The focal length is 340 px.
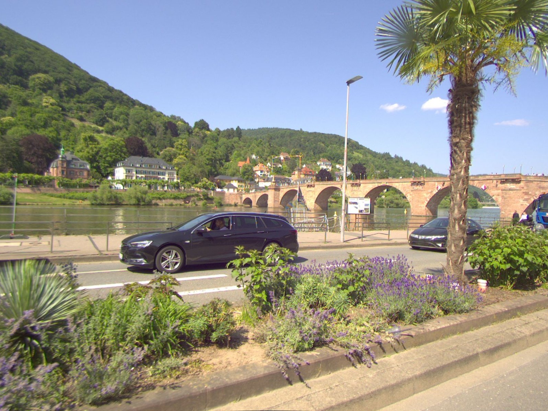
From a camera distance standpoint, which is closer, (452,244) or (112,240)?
(452,244)

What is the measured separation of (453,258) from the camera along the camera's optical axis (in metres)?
5.06

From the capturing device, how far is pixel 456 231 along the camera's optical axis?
16.5 feet

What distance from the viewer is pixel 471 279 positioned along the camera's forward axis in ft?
20.0

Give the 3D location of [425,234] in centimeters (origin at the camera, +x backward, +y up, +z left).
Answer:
(-1419, -116, -637)

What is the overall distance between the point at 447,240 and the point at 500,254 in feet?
3.59

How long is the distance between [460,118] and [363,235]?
1342 centimetres

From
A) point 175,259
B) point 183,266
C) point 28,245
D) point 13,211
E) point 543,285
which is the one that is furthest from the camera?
point 13,211

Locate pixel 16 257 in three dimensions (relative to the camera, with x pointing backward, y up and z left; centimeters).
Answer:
(-868, -129, 668)

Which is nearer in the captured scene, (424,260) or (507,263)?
(507,263)

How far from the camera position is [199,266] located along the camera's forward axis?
8.63m

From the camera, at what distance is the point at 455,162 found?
196 inches

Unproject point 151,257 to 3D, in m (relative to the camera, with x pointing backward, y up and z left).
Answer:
(-7.75, -1.15, 2.82)

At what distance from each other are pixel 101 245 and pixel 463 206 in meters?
10.3

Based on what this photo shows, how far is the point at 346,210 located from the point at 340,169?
5998 millimetres

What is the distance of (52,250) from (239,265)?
5417mm

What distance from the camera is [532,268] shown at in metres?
6.06

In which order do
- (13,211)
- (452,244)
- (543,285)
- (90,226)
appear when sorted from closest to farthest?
1. (452,244)
2. (543,285)
3. (13,211)
4. (90,226)

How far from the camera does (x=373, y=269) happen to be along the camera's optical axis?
488 cm

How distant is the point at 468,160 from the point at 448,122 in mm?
628

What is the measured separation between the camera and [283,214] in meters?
18.7

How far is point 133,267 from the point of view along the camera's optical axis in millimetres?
8339

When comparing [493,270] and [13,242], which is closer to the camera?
[493,270]
